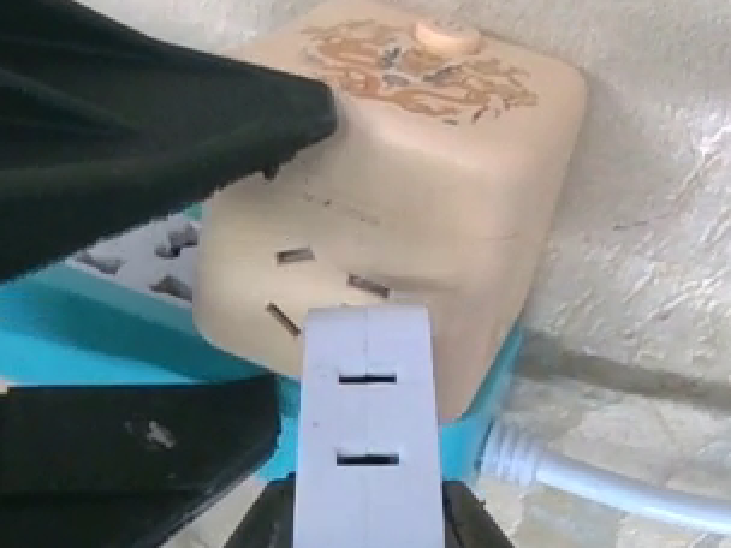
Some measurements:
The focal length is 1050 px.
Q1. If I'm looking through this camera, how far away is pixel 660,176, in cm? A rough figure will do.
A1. Approximately 21 centimeters

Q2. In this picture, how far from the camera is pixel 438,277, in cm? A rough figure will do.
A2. Approximately 17 centimeters

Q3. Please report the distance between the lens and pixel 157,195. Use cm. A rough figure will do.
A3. Approximately 14 centimeters

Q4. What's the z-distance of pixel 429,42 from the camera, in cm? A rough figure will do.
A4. Approximately 20 centimeters

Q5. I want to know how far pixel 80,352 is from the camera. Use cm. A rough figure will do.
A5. Approximately 22 centimeters

